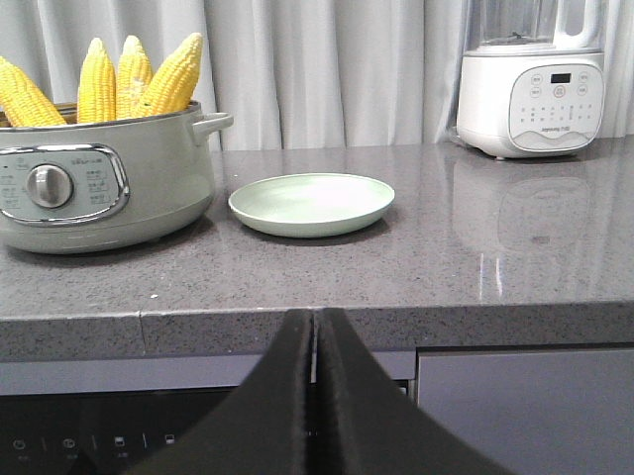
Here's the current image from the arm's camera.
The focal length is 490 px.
- Does the end effector need a leftward or rightward shift to align with the pot? Return JSON.
- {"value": "left"}
- Along the gripper's pointing direction, how far is the fingertip plane from the pot? Measure in inches. Roughly is fine. Return JSON.
- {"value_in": 14}
